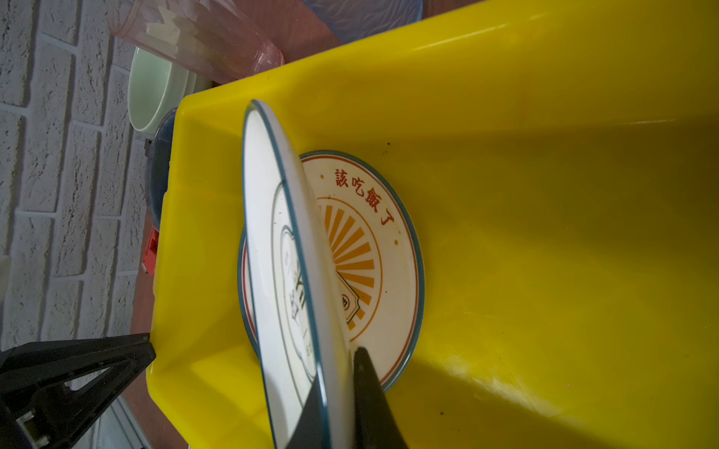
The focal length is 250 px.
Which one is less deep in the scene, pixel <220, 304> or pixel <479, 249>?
pixel <479, 249>
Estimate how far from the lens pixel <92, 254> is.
approx. 0.513 m
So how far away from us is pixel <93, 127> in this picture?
approx. 0.487 m
